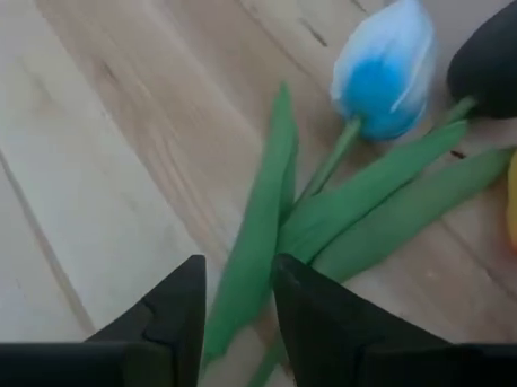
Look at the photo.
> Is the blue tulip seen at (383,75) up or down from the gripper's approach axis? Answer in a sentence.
Go up.
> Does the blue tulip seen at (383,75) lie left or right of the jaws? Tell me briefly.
Right!
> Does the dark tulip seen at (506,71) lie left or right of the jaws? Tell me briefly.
Right!
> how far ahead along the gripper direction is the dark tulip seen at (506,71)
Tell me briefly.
Around 0.034 metres to go.
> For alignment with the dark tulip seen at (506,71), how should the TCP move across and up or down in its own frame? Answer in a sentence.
You'd move 0.090 metres right and 0.055 metres up.
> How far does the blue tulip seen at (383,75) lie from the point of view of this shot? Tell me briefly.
Around 0.115 metres.
